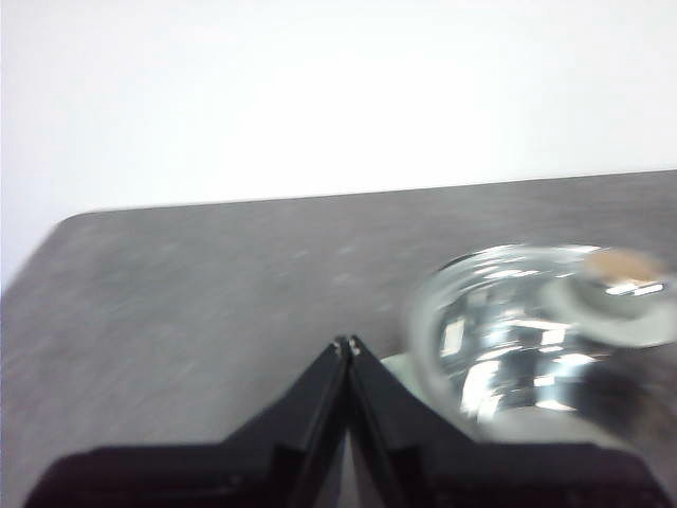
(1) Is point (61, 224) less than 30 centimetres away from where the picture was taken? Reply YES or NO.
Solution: NO
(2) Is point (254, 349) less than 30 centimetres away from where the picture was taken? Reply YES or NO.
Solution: NO
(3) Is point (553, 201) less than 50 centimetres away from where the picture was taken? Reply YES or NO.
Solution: NO
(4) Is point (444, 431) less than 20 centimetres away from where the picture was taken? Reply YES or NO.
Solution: YES
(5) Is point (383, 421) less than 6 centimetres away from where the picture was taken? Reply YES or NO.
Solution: NO
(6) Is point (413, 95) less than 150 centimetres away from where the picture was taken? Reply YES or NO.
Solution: YES
